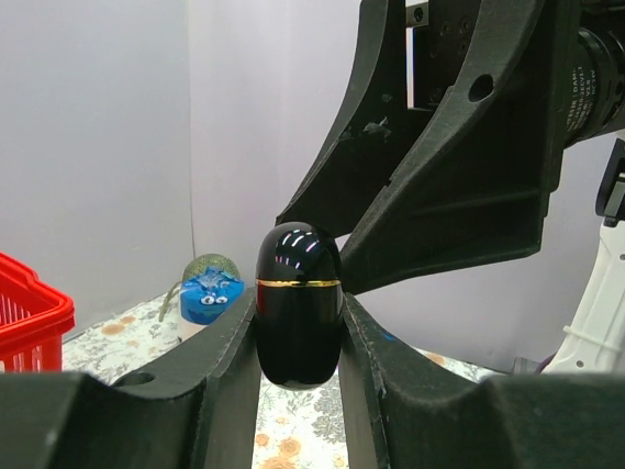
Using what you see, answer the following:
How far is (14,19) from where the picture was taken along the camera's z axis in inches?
24.69

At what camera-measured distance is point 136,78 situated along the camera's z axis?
2.712ft

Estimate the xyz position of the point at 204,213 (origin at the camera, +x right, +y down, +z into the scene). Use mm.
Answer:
(-254, -49, 1016)

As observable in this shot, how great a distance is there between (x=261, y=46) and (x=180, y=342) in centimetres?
57.8

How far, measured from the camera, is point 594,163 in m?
0.647

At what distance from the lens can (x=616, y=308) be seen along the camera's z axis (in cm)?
44.2

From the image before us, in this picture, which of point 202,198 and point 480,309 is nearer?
point 480,309

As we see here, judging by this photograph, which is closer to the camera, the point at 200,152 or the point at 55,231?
the point at 55,231

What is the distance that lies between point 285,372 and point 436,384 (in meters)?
0.044

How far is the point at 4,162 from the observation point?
2.127 feet

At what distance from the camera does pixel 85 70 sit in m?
0.733

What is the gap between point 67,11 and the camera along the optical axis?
2.265 feet

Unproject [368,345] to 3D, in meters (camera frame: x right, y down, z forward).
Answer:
(0.012, 0.024, 0.094)

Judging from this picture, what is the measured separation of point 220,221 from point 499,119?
894mm

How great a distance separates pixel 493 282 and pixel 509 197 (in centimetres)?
66.0

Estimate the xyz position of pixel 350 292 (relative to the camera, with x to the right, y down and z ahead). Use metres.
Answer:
(0.013, 0.020, 0.146)

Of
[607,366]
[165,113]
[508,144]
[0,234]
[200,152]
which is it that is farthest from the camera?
[200,152]

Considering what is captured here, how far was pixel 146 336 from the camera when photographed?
30.85 inches

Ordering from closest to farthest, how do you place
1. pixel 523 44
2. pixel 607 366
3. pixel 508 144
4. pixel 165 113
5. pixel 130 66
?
pixel 523 44 < pixel 508 144 < pixel 607 366 < pixel 130 66 < pixel 165 113

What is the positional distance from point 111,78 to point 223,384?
0.848m

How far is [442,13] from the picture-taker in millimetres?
178

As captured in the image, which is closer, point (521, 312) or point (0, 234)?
point (0, 234)

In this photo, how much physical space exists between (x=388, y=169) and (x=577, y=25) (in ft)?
0.285
